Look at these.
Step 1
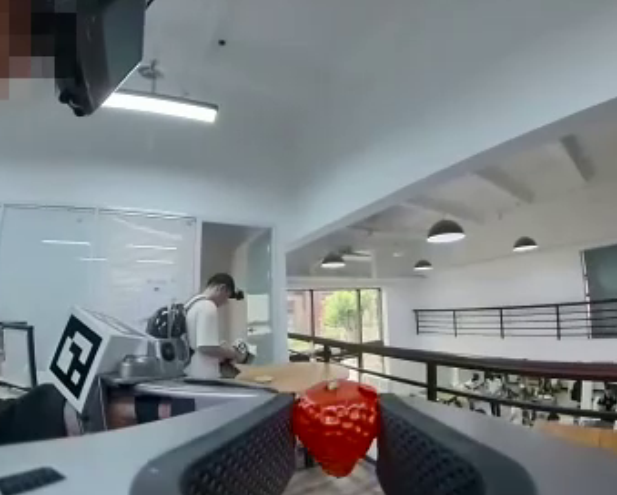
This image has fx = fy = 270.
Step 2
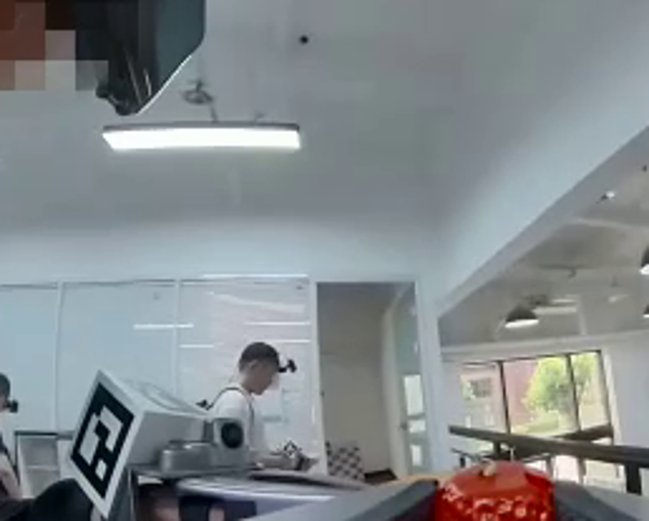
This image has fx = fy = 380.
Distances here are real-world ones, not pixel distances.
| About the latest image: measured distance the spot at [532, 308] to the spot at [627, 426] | 2.79 m. |
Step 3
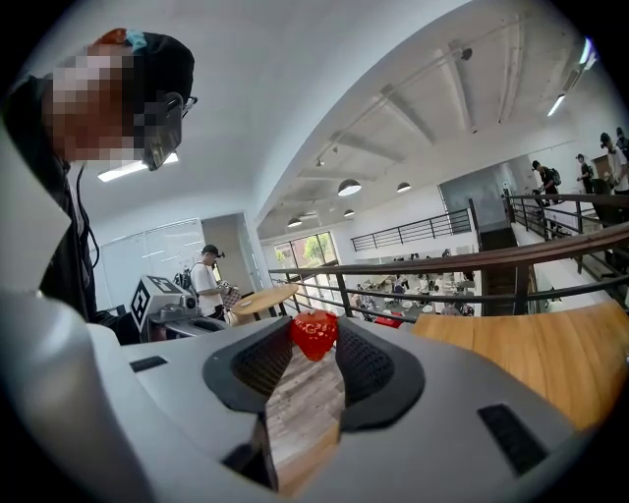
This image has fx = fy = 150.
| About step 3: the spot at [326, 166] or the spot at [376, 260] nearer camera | The spot at [326, 166]. |
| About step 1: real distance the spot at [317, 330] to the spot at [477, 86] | 5.53 m. |
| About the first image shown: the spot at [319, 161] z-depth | 2.51 m. |
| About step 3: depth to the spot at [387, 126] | 2.46 m. |
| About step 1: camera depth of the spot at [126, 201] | 2.31 m. |
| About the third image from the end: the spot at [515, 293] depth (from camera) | 4.48 m. |
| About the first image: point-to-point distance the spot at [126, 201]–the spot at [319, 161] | 1.80 m. |
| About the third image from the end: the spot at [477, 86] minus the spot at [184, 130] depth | -1.49 m. |
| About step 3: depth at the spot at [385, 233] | 5.24 m. |
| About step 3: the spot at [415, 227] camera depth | 4.41 m. |
